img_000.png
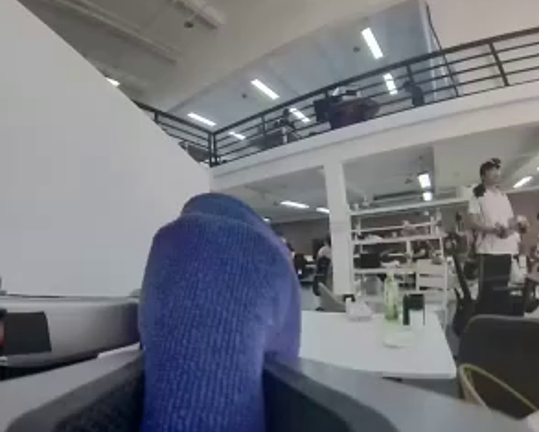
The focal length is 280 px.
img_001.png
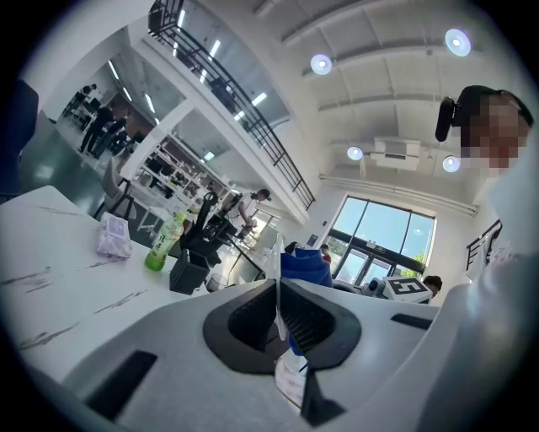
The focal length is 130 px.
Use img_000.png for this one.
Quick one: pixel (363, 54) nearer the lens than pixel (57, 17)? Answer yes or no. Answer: No
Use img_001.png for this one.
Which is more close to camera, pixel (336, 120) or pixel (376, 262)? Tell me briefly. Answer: Comparing pixel (336, 120) with pixel (376, 262), the nearer to the camera is pixel (376, 262).
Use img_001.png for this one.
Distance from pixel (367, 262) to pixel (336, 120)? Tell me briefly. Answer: From pixel (336, 120) to pixel (367, 262) it is 16.9 ft.
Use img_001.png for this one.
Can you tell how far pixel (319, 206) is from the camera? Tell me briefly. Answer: Pixel (319, 206) has a depth from the camera of 17.6 ft.
